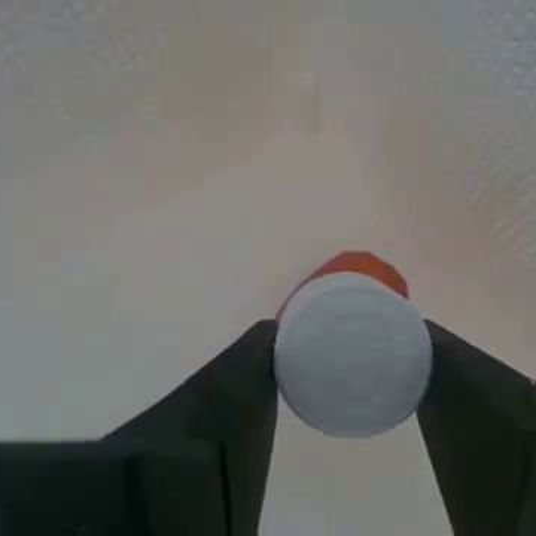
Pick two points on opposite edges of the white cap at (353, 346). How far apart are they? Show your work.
Physical size: about 3.0 cm
Edges: (277, 383), (421, 314)
Size in pixels = sqrt((421 - 277)^2 + (383 - 314)^2) = 160 px
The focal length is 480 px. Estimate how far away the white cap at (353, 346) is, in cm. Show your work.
Distance from the camera = focal length * physical size / size in pixels = 480 * 3.0 / 160 = 9.0 cm
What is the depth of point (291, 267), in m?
0.19
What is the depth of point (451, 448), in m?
0.08
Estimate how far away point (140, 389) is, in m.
0.18
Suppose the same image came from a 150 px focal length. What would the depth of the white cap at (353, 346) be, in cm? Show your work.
Distance from the camera = focal length * physical size / size in pixels = 150 * 3.0 / 160 = 2.8 cm
